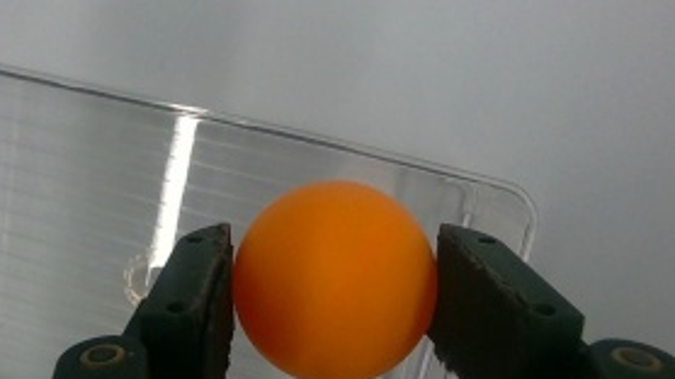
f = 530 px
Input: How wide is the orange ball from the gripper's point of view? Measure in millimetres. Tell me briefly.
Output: I'd say 35 millimetres.
